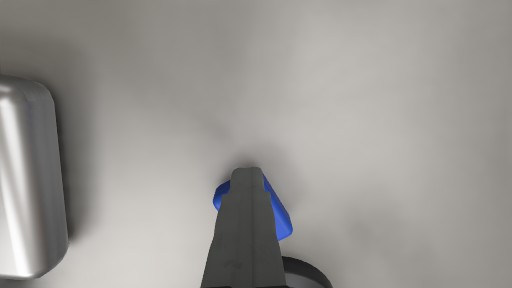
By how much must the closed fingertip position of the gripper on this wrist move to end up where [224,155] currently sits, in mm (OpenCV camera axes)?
(-23, -14, 46)

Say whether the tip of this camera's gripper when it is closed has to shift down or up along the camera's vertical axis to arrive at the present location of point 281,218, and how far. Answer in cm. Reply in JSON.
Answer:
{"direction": "down", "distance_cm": 4.1}

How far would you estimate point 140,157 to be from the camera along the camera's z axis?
0.691 feet

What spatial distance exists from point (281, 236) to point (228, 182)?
6.9cm

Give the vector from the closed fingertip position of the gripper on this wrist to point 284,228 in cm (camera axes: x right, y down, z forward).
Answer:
(3.2, 5.1, 3.7)

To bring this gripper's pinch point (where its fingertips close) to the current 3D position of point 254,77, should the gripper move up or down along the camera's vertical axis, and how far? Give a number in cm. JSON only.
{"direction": "up", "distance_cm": 8.1}

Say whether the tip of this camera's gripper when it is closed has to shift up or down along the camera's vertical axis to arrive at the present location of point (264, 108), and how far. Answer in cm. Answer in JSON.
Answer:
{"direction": "up", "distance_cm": 5.6}

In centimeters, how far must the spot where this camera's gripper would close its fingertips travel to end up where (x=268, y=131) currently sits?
5.7

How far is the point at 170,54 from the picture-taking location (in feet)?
0.606

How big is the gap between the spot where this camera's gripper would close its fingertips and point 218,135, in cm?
5.9

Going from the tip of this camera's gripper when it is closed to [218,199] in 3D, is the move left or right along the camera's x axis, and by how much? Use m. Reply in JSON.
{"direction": "left", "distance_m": 0.026}

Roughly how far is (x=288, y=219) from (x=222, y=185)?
0.069 metres

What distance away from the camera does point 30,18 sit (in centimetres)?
17.4

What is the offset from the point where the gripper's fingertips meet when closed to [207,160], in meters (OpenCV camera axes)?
(-0.040, -0.009, 0.047)

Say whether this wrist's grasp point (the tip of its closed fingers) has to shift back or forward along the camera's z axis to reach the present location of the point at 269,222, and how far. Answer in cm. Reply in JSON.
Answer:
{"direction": "back", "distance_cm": 6.6}

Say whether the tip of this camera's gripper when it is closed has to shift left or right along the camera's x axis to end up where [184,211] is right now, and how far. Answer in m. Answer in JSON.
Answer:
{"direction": "left", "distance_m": 0.066}

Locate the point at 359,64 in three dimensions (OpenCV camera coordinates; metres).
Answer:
(0.087, -0.067, 0.191)

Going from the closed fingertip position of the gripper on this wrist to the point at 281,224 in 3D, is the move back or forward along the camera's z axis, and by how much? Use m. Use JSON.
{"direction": "forward", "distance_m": 0.035}

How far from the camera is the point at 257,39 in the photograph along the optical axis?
7.20 inches
